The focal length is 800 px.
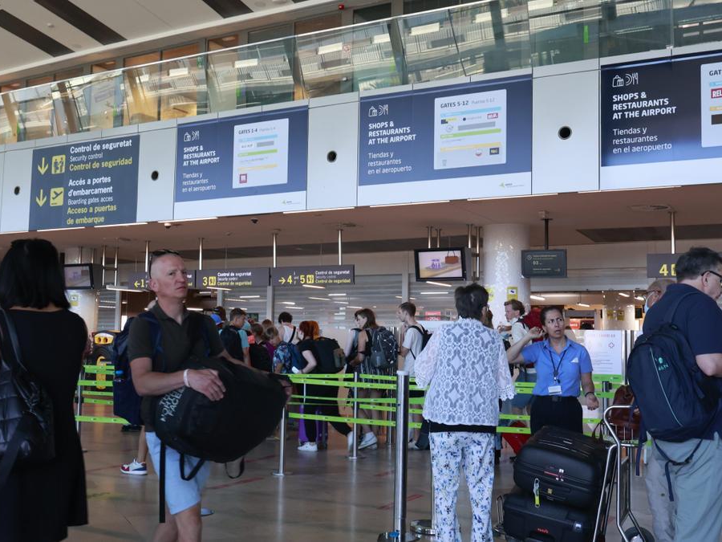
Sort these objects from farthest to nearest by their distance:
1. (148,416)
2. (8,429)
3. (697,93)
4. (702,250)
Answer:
(697,93) > (702,250) > (148,416) > (8,429)

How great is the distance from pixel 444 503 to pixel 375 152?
7.58 metres

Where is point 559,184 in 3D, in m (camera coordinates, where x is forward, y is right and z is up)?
(10.25, 2.50, 1.09)

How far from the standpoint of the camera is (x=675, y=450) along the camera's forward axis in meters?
3.68

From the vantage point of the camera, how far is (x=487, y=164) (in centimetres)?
1064

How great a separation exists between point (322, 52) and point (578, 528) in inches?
365

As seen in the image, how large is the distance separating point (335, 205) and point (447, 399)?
761cm

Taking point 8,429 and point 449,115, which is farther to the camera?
point 449,115

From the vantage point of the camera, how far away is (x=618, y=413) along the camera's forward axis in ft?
22.9

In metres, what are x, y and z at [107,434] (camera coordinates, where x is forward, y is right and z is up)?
(10.85, -3.46, -2.22)

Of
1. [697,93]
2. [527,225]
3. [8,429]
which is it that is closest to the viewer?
[8,429]

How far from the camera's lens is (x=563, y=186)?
10234 millimetres

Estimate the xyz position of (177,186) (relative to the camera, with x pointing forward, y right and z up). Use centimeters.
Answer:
(1298, -298, 137)

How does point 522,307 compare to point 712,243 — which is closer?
point 522,307

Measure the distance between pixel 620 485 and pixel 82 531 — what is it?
132 inches

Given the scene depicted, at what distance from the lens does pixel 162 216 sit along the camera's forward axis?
518 inches

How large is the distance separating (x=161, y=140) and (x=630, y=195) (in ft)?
24.3

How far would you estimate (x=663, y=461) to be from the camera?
4074 millimetres

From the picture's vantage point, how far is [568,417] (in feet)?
17.6

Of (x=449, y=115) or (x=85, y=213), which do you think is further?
(x=85, y=213)

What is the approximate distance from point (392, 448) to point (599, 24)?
5.88m

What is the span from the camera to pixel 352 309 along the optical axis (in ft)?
59.6

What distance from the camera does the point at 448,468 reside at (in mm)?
4337
